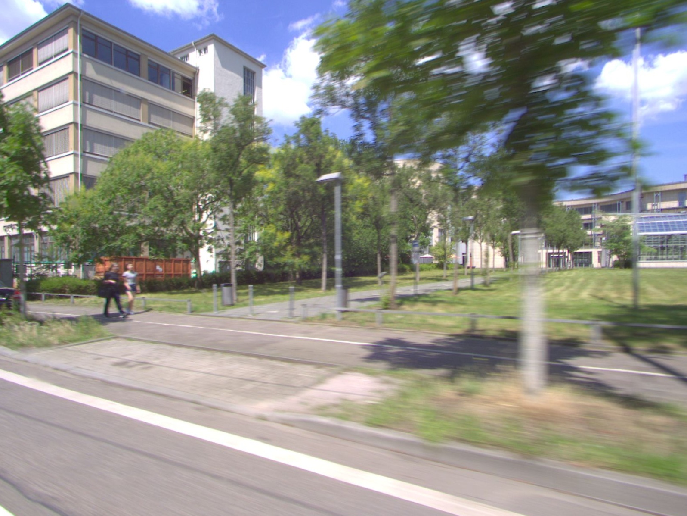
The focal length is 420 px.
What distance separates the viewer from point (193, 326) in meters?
10.3

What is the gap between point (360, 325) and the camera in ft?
32.1

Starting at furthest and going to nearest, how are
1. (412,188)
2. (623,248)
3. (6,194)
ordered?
(623,248)
(412,188)
(6,194)

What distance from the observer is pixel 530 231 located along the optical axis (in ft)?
13.7

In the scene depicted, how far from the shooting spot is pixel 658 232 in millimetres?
49995

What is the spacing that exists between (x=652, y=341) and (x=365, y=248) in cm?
3170

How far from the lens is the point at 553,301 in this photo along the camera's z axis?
1478cm

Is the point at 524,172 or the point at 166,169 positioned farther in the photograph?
the point at 166,169

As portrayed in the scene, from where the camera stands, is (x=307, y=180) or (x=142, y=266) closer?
(x=307, y=180)

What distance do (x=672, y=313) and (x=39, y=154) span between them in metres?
16.7

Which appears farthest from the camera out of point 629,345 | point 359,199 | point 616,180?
point 359,199

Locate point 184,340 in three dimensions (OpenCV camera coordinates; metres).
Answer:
(-3.29, 1.65, 8.65)

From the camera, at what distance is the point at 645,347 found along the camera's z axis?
23.7ft

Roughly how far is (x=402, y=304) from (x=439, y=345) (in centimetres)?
640

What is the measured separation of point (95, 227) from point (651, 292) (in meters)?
25.2

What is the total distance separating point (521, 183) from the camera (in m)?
4.03

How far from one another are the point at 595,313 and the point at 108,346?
38.8 ft

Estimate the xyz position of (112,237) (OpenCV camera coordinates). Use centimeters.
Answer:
(-1071, -92, 1943)

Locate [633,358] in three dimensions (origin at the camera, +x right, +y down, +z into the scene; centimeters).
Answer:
(463, 154, 683)

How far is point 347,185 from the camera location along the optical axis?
2218 centimetres

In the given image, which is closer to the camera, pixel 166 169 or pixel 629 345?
pixel 629 345

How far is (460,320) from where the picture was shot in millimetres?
9936

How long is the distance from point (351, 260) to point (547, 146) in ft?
98.8
